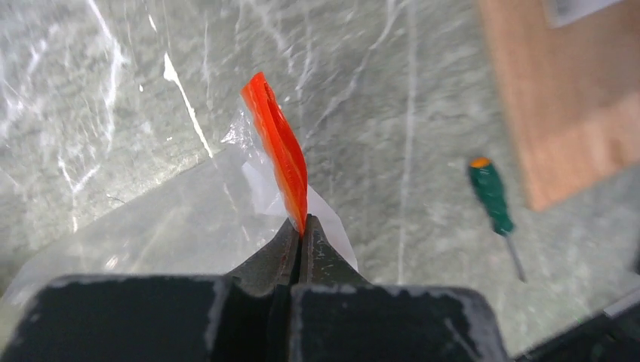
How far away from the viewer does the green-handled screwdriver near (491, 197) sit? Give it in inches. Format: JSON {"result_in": 12.6}
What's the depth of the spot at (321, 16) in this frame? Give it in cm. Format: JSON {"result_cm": 28.0}
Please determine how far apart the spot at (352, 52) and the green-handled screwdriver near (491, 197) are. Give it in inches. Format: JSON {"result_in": 7.7}
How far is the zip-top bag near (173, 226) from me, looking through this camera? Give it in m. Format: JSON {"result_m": 0.280}
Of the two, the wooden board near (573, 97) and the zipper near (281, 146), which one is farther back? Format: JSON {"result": "wooden board"}
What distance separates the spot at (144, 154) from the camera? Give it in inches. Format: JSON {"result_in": 10.5}
